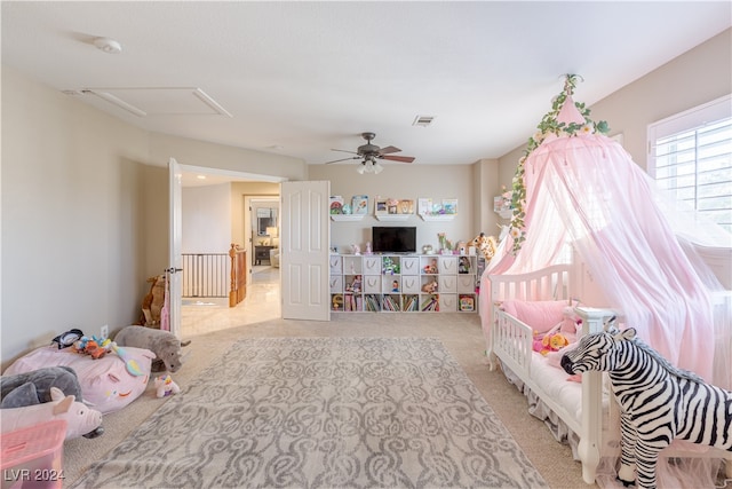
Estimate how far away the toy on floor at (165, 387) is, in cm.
248.7
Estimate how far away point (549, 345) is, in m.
2.34
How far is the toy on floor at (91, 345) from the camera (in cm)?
239.5
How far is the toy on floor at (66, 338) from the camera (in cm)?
244.1
